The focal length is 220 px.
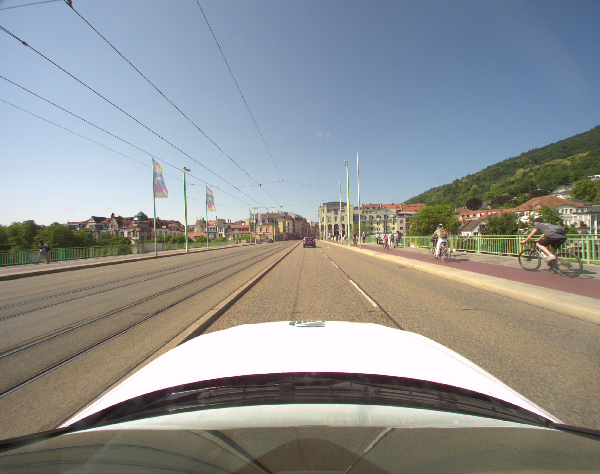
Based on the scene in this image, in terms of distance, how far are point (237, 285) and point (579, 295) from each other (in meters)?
7.87

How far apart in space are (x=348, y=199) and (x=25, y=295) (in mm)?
26735

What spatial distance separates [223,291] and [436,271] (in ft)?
24.3

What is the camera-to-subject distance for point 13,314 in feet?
15.2

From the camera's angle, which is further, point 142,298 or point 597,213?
point 597,213

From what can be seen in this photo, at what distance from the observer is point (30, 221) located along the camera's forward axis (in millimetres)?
77428

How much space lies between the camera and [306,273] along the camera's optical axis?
9.08 m

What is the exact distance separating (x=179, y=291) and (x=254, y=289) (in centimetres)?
206

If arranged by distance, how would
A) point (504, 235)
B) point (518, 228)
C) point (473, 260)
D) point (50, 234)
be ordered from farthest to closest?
point (50, 234)
point (518, 228)
point (504, 235)
point (473, 260)

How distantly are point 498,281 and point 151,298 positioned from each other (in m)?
9.09

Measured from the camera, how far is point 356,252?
67.3 ft

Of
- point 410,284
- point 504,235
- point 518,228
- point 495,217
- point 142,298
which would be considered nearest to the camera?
point 142,298

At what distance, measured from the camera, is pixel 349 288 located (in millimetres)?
6399

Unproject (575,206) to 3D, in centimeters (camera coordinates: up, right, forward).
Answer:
(1012, 9665, 7991)

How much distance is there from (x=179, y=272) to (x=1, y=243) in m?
118

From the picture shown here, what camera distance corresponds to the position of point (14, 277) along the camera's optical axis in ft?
37.4

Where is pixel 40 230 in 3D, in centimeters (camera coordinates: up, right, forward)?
(181, -9099, 7756)

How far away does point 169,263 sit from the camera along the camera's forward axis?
604 inches

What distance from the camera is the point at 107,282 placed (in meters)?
8.18

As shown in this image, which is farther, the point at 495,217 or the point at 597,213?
the point at 597,213

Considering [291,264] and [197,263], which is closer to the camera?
[291,264]

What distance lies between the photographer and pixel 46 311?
485 cm

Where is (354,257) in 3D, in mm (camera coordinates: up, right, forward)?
(-1521, 3528, 15751)
